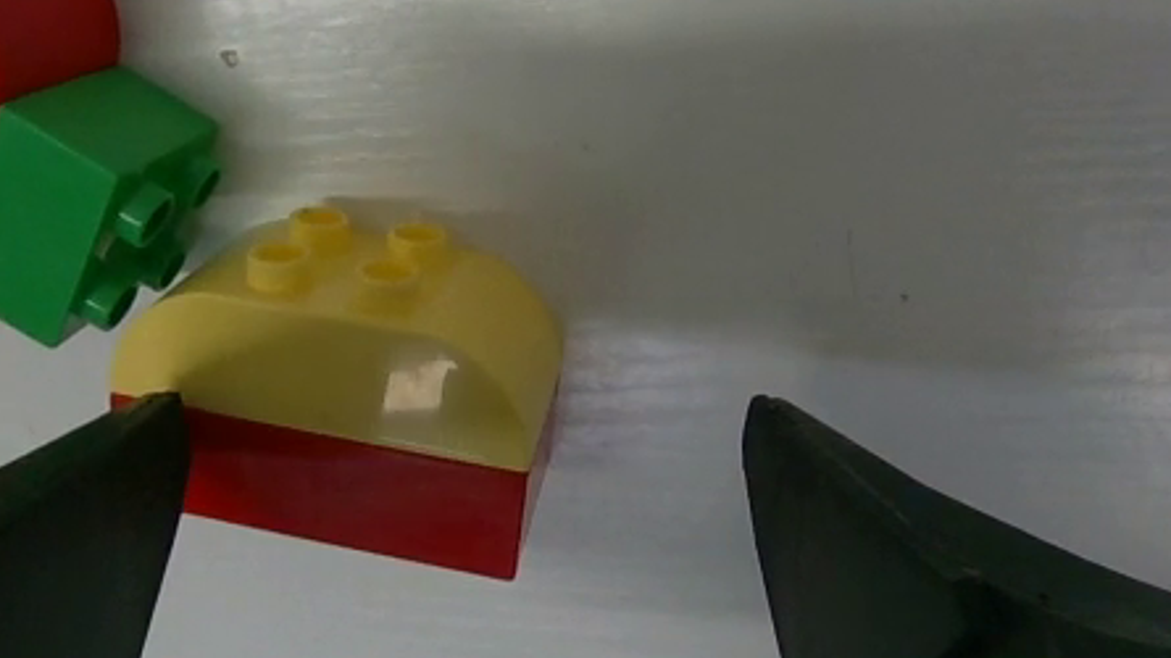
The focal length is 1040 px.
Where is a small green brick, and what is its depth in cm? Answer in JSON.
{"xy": [96, 172], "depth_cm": 13.7}
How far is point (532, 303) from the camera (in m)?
0.16
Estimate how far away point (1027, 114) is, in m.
0.14
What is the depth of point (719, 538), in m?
0.18
